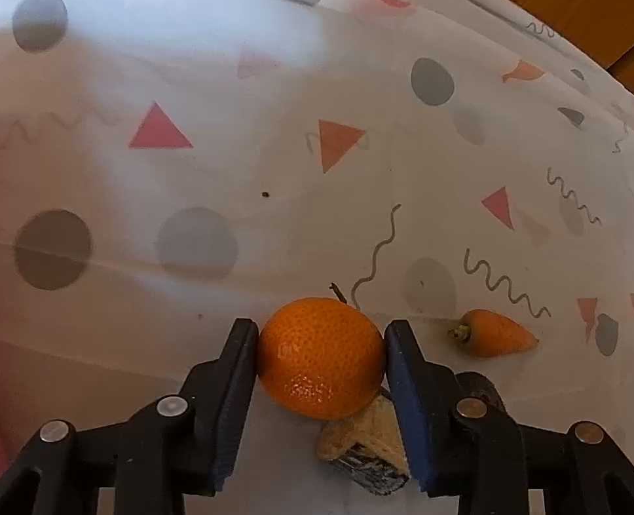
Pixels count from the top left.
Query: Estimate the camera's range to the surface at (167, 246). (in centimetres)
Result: 14
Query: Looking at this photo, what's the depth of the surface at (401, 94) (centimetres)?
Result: 21
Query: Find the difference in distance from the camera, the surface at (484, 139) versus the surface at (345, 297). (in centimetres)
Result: 7
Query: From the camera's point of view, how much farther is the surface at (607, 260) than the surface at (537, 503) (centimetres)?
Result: 9
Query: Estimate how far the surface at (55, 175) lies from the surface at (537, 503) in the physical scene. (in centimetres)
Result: 26
